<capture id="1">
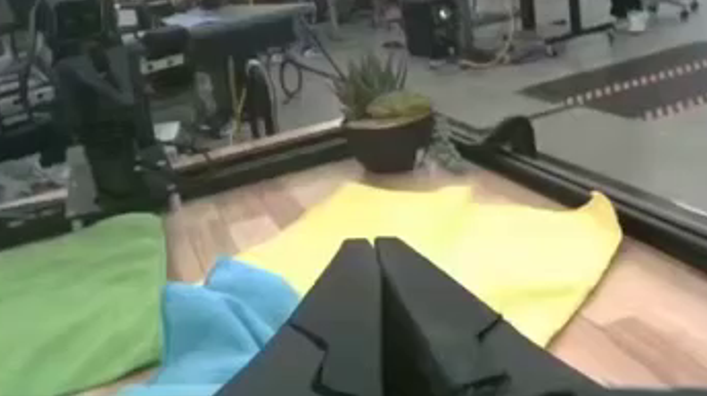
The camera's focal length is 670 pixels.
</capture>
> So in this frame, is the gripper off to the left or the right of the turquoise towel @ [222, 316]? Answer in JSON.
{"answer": "right"}
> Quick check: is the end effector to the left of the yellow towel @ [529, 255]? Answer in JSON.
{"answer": true}
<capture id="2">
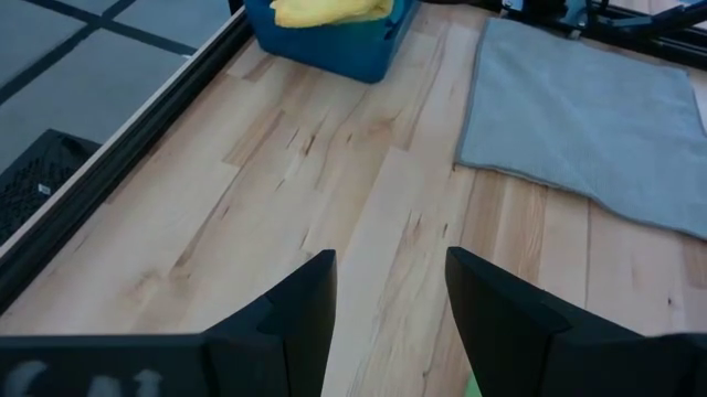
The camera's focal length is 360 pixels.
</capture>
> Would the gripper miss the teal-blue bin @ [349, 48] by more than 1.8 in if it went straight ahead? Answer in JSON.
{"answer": true}
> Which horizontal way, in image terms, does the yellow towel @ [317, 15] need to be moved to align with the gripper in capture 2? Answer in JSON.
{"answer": "right"}
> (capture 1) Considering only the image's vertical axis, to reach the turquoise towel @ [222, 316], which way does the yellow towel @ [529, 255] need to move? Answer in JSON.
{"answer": "down"}
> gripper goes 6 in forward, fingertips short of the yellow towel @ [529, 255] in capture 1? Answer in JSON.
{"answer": true}
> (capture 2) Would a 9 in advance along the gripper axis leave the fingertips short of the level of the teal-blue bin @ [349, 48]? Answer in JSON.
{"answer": true}
